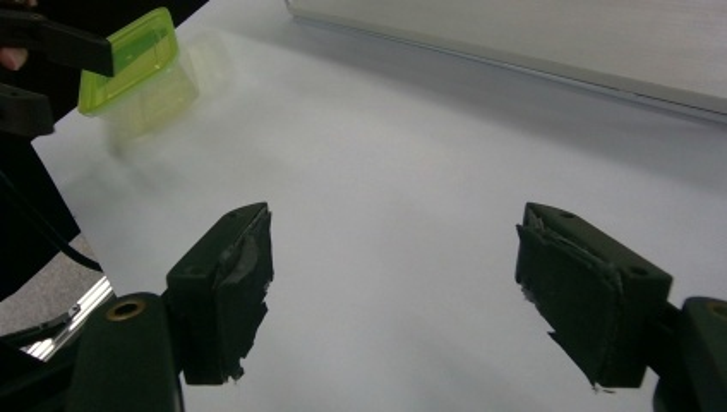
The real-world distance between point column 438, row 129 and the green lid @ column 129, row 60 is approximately 14.5 in.
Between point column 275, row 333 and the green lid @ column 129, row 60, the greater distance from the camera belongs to the green lid @ column 129, row 60.
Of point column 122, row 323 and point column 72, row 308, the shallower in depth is point column 122, row 323.
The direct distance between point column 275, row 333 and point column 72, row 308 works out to 54.4 in.
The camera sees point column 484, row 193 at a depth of 8.7 in.
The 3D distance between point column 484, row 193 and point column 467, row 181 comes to 0.5 in.
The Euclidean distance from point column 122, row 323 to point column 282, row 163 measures 9.2 in.
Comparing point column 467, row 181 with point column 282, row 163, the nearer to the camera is point column 467, row 181.
